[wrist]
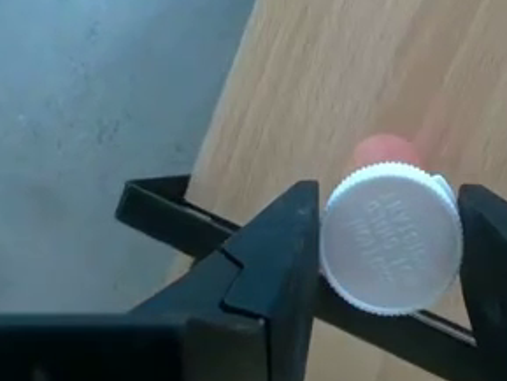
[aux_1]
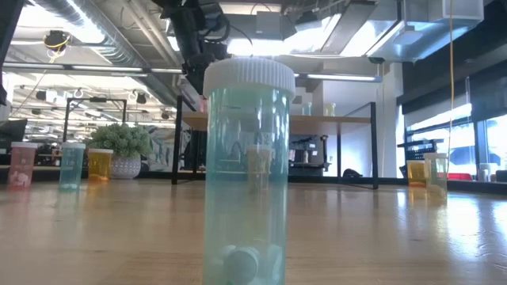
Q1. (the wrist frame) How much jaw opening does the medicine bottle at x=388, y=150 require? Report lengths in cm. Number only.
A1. 2.4

